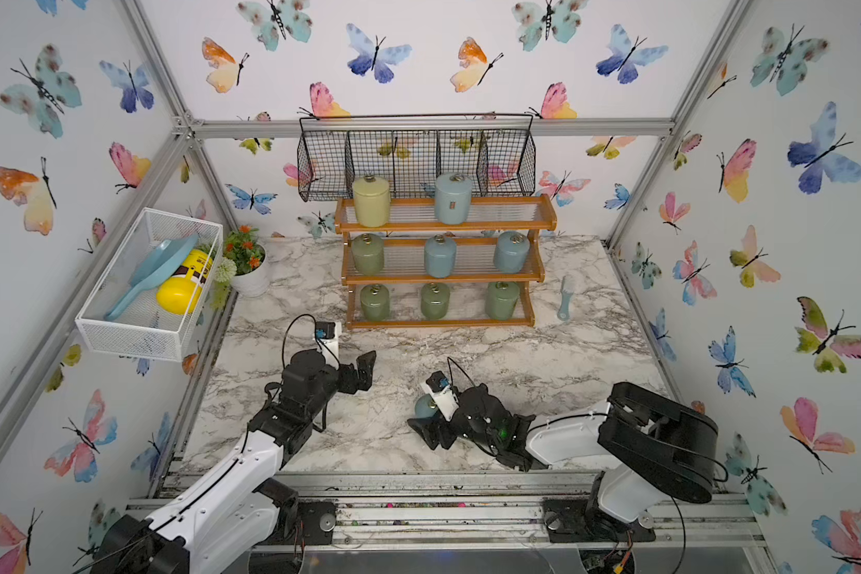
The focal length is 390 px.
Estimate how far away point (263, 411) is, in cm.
64.3
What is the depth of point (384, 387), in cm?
93.5
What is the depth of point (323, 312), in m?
1.074
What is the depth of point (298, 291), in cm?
112.2
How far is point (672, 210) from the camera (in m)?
0.997
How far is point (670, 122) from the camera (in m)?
0.949
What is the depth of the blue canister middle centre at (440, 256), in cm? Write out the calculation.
Real span ~ 10.5 cm
Edge pixels: (440, 234), (440, 277)
Apparent span = 277 - 234 = 43 px
Distance = focal length * real span / apparent span = 390 * 10.5 / 43 = 95.2 cm
